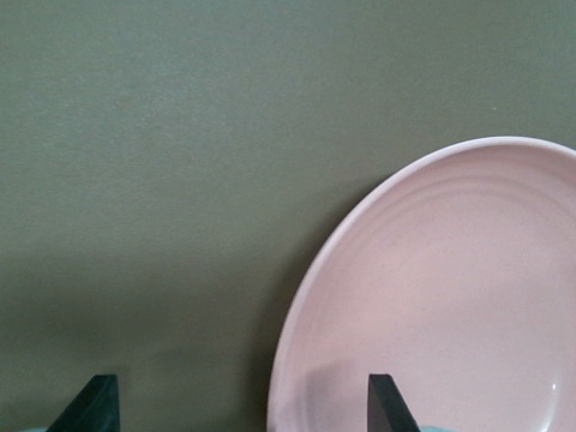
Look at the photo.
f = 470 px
- Current distance from fingertips to the pink plate located at (484, 305)?
- 112 mm.
